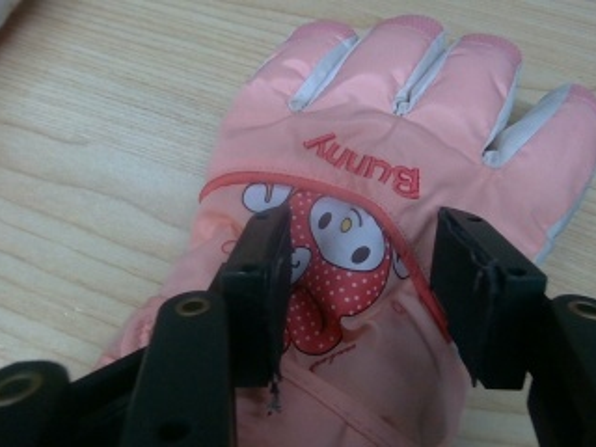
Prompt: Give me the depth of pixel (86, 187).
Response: around 14.0cm

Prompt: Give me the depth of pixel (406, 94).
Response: around 12.3cm

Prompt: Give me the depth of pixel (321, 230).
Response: around 10.1cm

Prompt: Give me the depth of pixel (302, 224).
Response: around 10.2cm

